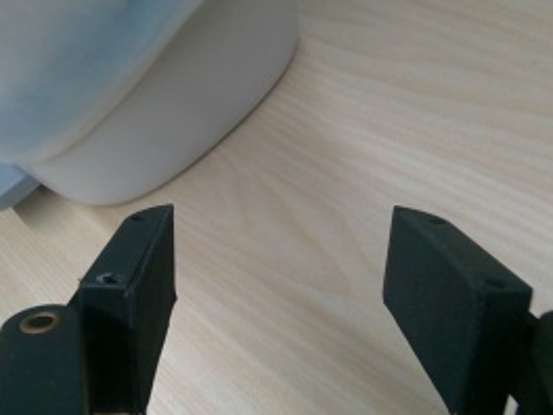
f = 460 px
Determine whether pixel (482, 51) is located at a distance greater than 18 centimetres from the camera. Yep.
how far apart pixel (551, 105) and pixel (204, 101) 16.3 centimetres.
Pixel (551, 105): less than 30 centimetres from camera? Yep.
